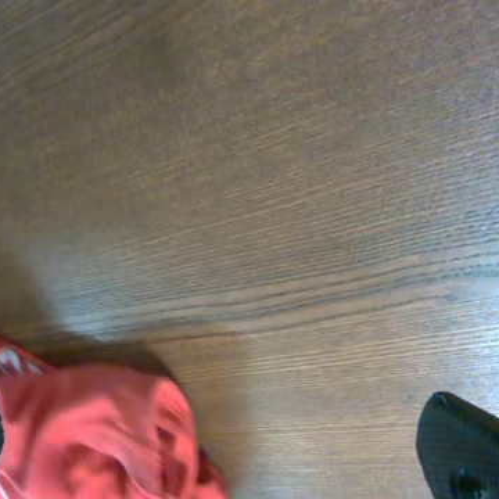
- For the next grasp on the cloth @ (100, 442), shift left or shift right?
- Left.
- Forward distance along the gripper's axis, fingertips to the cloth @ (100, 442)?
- 0.129 m.
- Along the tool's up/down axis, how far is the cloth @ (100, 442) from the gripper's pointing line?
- 0.152 m down.
